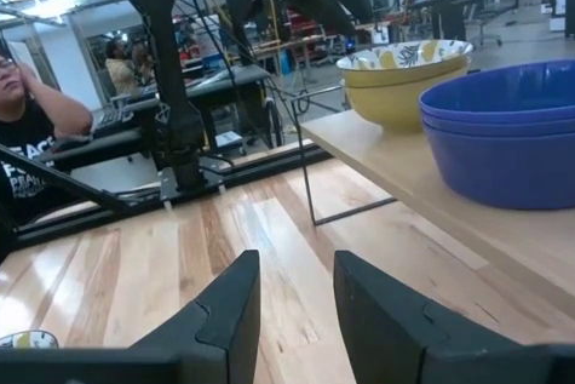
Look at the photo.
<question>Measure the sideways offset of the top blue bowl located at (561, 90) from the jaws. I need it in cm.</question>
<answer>18.8 centimeters right</answer>
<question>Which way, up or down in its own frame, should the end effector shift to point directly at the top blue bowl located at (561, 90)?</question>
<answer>up</answer>
